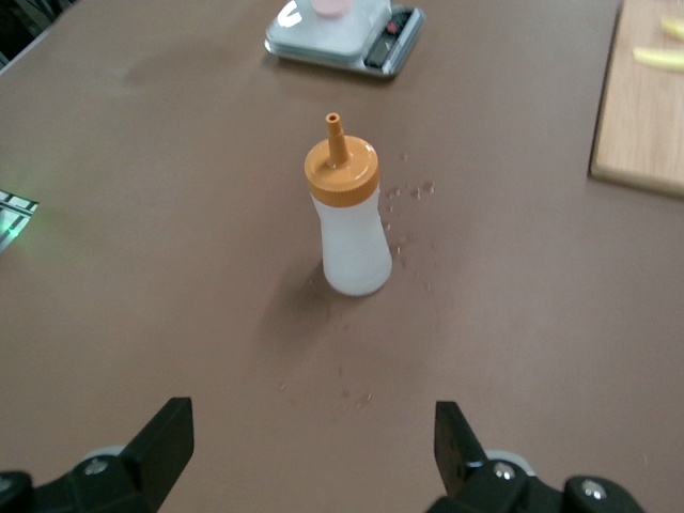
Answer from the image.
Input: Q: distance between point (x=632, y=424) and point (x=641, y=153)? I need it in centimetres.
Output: approximately 28.8 centimetres
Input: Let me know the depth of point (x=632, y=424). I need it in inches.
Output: approximately 13.2 inches
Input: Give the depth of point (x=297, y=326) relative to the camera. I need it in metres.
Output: approximately 0.407 metres
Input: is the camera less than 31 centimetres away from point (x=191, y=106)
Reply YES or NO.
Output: NO
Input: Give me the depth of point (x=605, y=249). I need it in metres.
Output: approximately 0.414 metres
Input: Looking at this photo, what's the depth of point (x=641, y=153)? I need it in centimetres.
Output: approximately 44.7 centimetres
